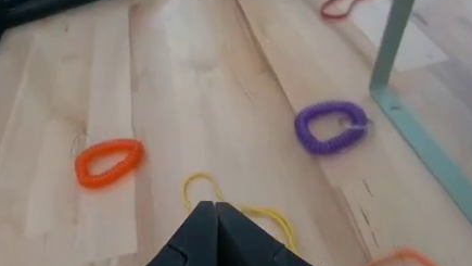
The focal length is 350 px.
If this photo were mirrored top-to-bottom, would the purple coil at (327, 147) appear on the left or right of the orange coil at (119, 146)?
Right

If a sideways scanning beam hits the orange coil at (119, 146) after the purple coil at (327, 147), is it travelling toward the right or left?
Left

